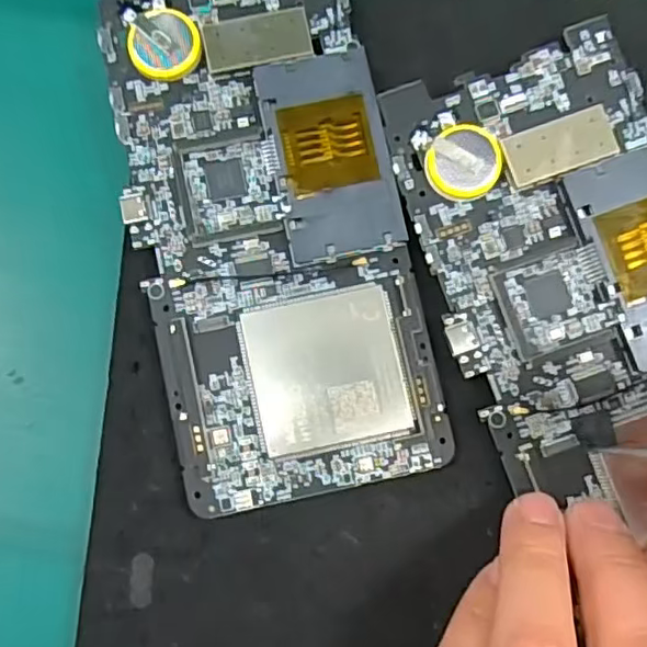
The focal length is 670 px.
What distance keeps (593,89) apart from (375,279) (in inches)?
3.18

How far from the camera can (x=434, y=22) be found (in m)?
0.199

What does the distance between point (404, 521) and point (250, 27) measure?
0.470 feet

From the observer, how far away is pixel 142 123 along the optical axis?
0.614ft

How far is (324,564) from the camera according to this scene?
17.8 cm

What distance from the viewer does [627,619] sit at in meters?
0.140

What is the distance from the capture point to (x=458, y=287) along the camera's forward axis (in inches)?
7.26

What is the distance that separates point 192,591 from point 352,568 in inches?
1.71

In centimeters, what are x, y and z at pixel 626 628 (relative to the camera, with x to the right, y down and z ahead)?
(6.3, 6.4, 13.8)

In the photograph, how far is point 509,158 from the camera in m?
0.185

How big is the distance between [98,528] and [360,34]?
6.16 inches

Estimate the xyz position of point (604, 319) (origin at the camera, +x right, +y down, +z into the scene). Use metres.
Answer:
(0.077, -0.001, 0.184)

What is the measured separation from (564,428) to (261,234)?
0.098 metres

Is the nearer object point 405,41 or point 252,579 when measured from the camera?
point 252,579

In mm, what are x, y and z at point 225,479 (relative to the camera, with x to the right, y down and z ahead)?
(-26, 42, 176)

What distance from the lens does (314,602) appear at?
0.176m

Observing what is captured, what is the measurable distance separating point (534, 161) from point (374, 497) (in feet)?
0.332

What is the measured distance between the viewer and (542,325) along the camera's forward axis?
184mm

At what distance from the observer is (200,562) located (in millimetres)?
176
